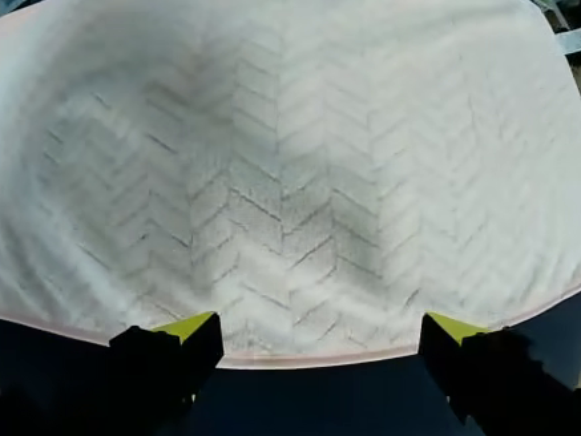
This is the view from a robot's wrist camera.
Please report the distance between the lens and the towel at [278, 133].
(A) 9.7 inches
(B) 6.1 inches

B

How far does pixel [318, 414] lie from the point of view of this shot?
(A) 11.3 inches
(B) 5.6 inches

B

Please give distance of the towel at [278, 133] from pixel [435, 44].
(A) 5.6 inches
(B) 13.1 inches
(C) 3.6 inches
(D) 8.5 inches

A

